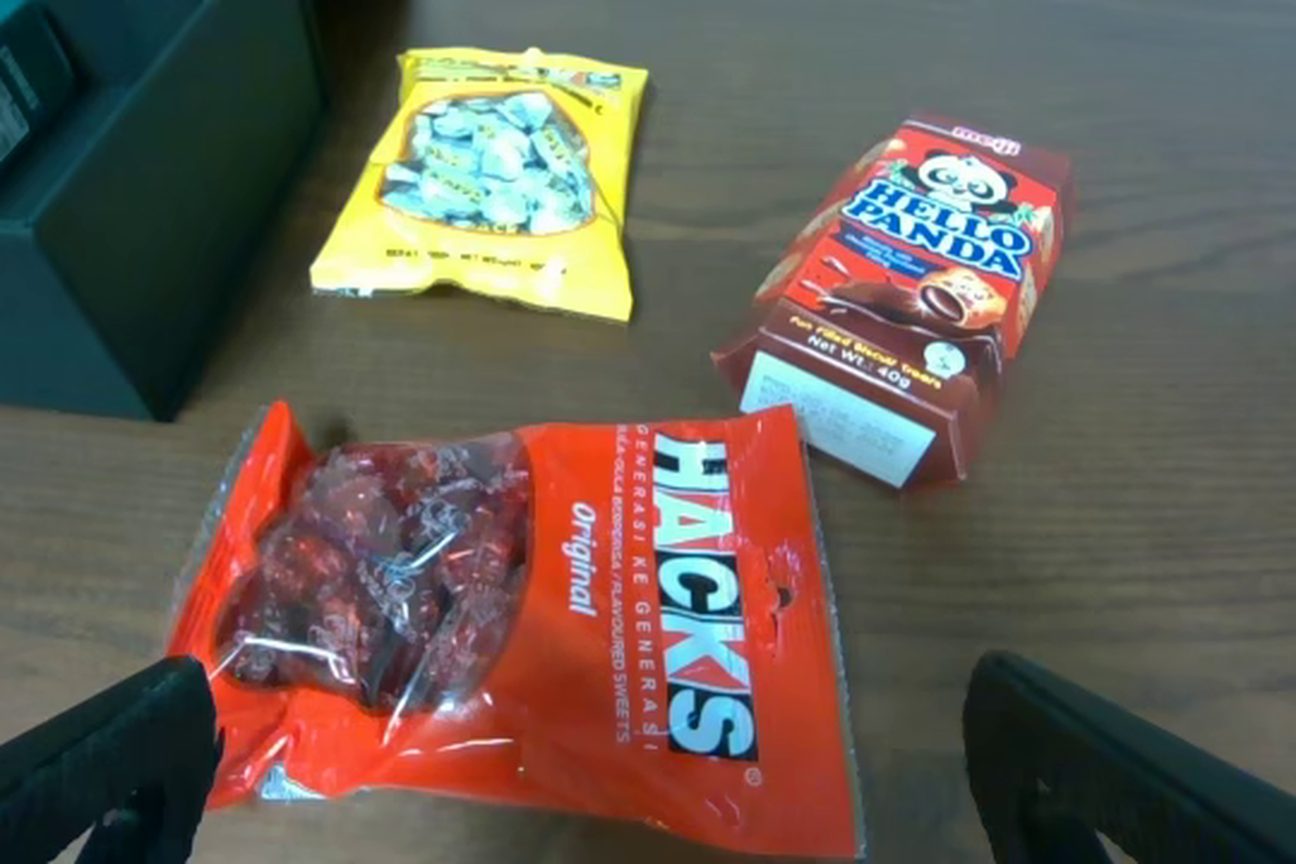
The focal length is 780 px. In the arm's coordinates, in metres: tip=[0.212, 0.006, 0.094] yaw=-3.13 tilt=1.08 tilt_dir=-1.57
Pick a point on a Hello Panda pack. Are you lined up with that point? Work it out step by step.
Hello Panda pack: pixel (877, 344)
Going straight down, the gripper lands at: (569, 856)
Gap right in the picture ≈ 0.085 m
Gap up in the picture ≈ 0.123 m
Picture right, in the arm's axes = (cos(yaw), sin(yaw)) = (cos(-3.13), sin(-3.13)) = (-1.000, -0.012)
Picture up, in the arm's axes = (-sin(yaw), cos(yaw)) = (0.012, -1.000)
Move = gap right × picture right + gap up × picture up = 0.085 × (-1.000, -0.012) + 0.123 × (0.012, -1.000) = (-0.084, -0.124) m
New position = tip + move = (0.212, 0.006) + (-0.084, -0.124) = (0.128, -0.118) m
Length of the move = √((-0.084)² + (-0.124)²) = 0.150 m
Lined up (within 0.02 m)? 0.150 ≥ 0.02, so no
